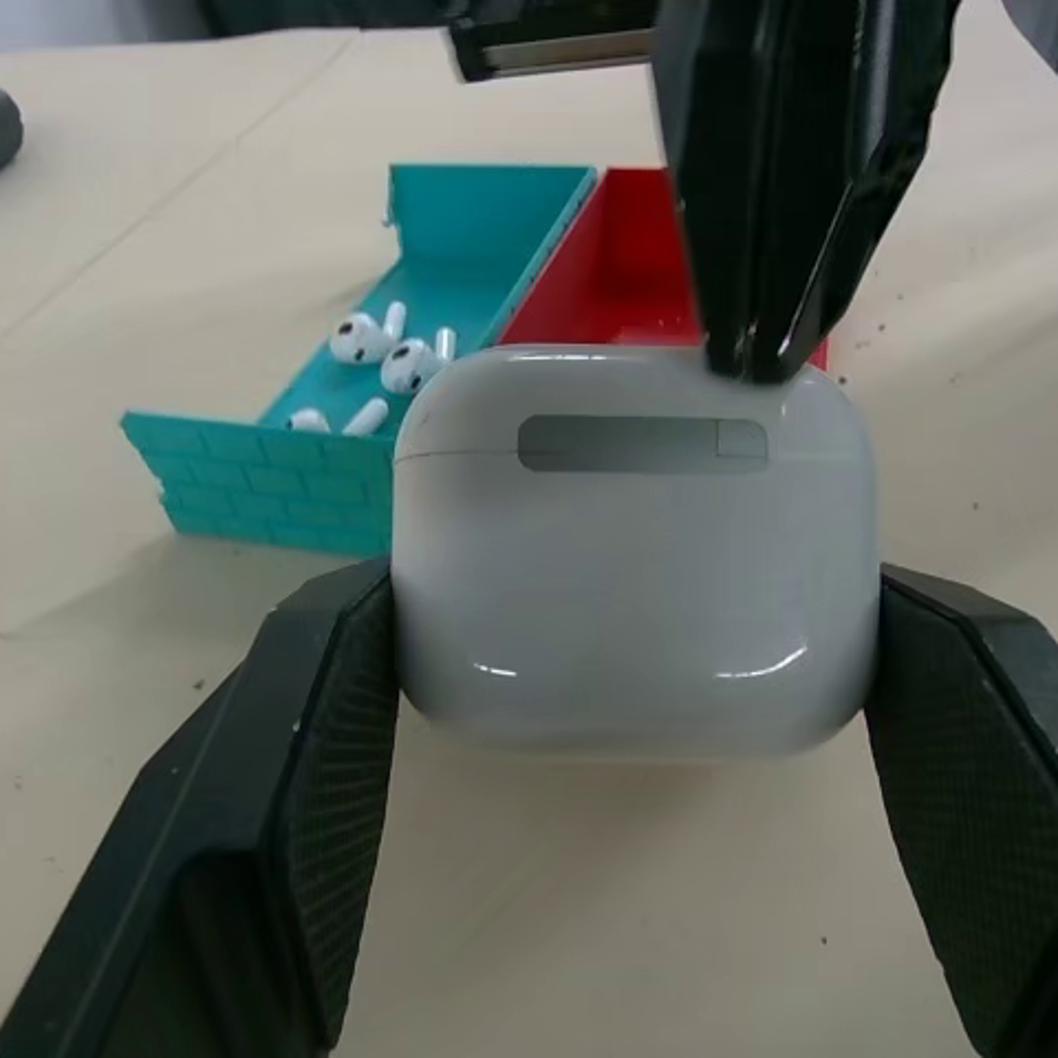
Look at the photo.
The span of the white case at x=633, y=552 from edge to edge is 5.0 cm.
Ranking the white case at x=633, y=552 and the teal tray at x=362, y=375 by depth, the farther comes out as the teal tray.
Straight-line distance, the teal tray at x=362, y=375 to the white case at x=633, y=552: 20.4 cm.
